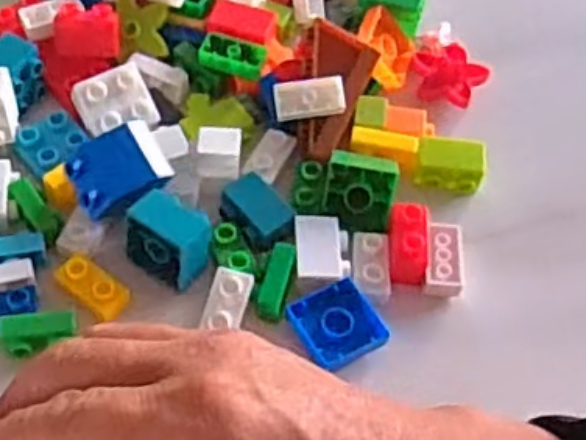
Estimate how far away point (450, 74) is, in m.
0.455
